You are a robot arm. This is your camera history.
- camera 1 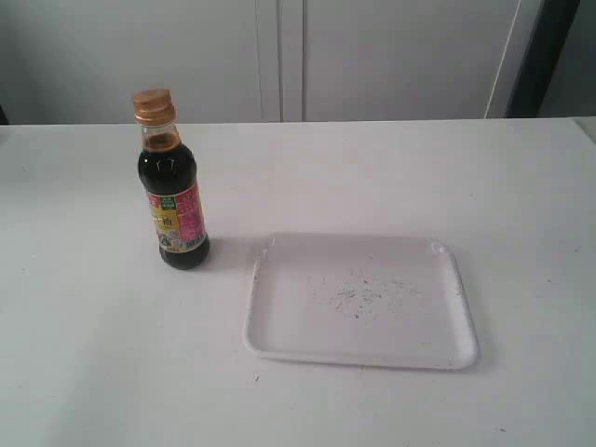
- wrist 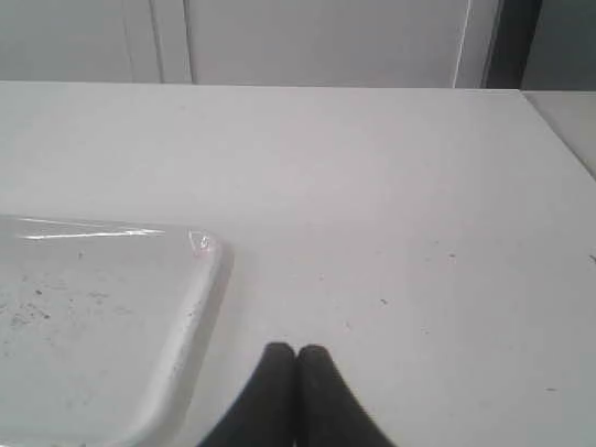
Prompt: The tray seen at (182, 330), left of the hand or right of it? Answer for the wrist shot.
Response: Left.

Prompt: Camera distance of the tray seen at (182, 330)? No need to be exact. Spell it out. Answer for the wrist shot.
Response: Three hundred forty-seven millimetres.

